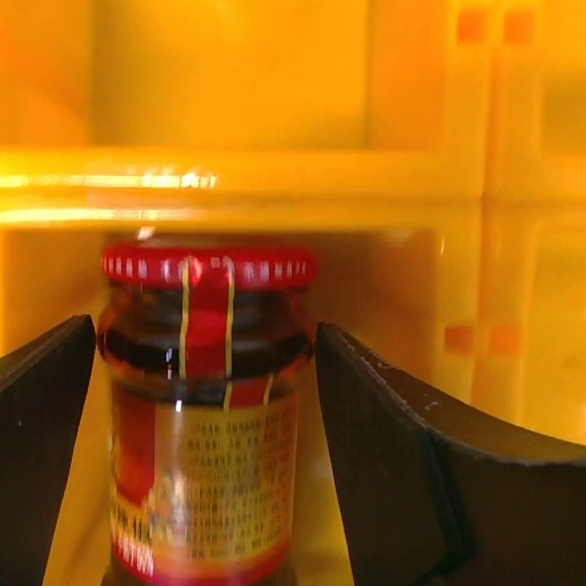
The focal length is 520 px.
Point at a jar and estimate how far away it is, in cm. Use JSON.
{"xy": [207, 332], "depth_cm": 12.2}
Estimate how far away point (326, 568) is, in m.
0.203
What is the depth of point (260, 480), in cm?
13.6
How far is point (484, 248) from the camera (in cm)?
11.1
